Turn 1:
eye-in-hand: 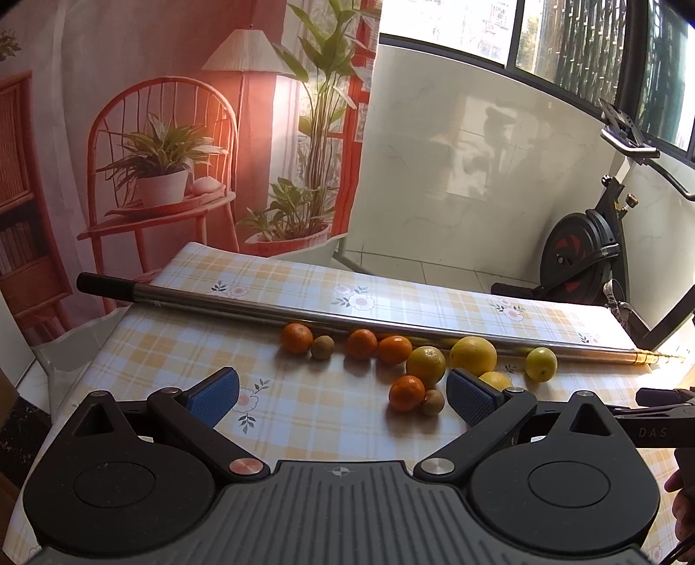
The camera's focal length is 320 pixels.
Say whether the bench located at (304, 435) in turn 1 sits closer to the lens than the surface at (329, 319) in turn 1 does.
Yes
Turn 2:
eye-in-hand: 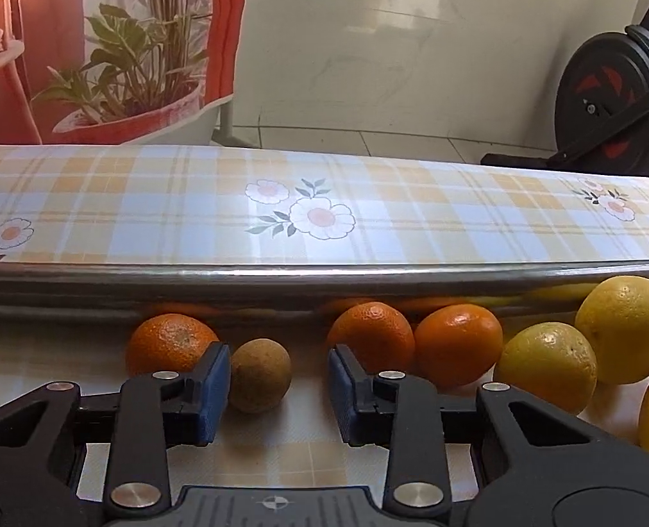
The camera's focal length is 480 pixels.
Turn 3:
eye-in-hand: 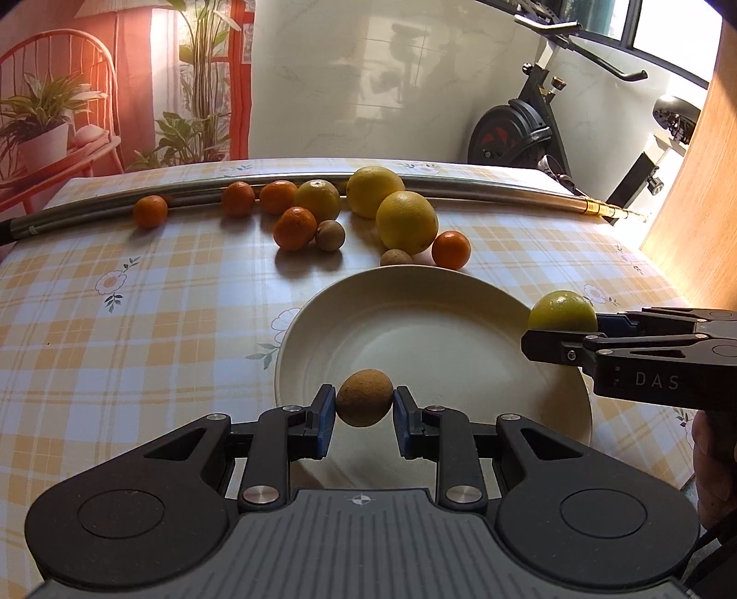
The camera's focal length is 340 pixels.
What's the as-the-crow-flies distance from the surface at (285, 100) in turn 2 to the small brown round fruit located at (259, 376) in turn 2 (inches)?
48.1 inches
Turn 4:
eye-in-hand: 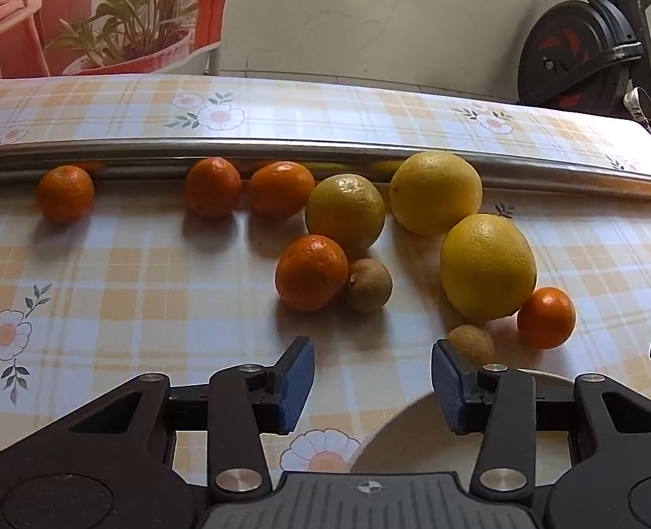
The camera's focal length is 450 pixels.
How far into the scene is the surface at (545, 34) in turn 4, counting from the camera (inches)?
46.0 inches
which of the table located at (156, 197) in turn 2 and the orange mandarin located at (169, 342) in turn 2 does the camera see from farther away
The table
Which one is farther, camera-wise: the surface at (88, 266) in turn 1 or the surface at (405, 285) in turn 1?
The surface at (88, 266) in turn 1
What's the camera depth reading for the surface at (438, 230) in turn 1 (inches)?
59.0 inches
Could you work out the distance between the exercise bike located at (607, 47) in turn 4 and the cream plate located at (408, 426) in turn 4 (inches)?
47.9 inches
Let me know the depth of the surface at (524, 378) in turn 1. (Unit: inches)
15.3 inches
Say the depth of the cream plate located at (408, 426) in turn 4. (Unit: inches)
7.2 inches
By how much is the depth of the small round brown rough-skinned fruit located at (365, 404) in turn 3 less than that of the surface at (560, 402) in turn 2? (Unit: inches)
1.3 inches
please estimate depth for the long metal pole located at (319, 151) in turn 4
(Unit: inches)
11.4 inches
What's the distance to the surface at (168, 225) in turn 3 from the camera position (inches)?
12.1 inches
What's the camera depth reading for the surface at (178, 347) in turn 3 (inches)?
8.3 inches
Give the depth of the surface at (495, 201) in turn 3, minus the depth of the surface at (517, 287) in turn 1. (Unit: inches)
-40.2 inches
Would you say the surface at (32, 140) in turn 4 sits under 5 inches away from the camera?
No
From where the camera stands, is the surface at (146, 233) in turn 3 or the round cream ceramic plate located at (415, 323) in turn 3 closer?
The round cream ceramic plate located at (415, 323) in turn 3
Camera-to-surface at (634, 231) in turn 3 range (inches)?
20.6 inches
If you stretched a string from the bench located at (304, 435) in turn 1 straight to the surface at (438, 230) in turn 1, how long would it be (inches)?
54.2 inches
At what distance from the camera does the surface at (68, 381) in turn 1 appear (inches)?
27.8 inches
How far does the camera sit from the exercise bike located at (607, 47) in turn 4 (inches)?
36.4 inches
